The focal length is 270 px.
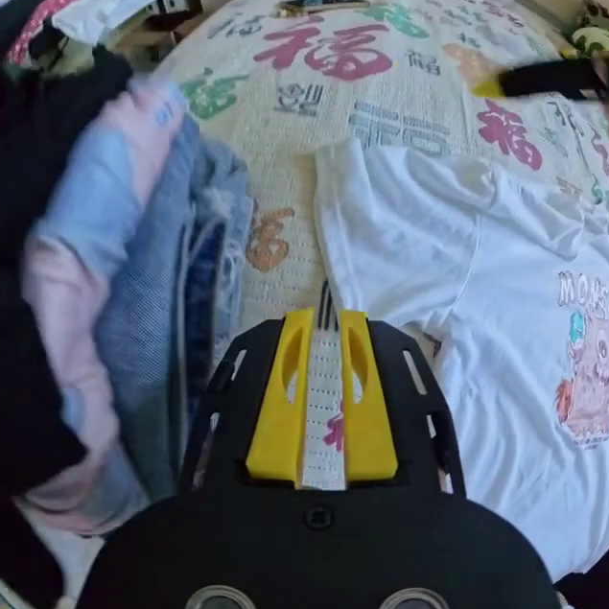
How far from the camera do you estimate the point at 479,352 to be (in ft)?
0.728

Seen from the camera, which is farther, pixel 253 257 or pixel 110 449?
pixel 253 257

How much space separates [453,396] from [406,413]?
18.7 cm

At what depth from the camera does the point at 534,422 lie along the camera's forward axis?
0.209m

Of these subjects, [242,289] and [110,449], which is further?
[242,289]

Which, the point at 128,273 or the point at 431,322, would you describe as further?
the point at 431,322

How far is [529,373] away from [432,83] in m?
0.402

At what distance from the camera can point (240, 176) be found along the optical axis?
0.205 metres

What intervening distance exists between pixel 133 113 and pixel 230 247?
0.113m

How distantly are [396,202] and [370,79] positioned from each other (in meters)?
0.202

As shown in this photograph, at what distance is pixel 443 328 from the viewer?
0.739ft

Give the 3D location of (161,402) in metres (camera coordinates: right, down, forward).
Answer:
(-0.069, 0.047, 0.115)

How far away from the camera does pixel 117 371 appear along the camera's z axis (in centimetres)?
10.5

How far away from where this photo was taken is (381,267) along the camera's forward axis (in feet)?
0.767

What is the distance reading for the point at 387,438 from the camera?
65 millimetres

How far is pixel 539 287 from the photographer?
23.3 centimetres

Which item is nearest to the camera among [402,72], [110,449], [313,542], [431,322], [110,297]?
[313,542]

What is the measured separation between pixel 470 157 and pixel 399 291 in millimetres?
204

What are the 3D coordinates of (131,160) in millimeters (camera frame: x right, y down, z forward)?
(-72, -59, 89)

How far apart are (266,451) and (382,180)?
0.858 feet

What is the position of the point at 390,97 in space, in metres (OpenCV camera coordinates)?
(0.105, -0.264, 0.271)

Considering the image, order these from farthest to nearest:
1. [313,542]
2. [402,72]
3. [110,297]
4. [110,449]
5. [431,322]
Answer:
[402,72] → [431,322] → [110,297] → [110,449] → [313,542]

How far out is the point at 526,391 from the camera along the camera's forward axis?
8.48 inches
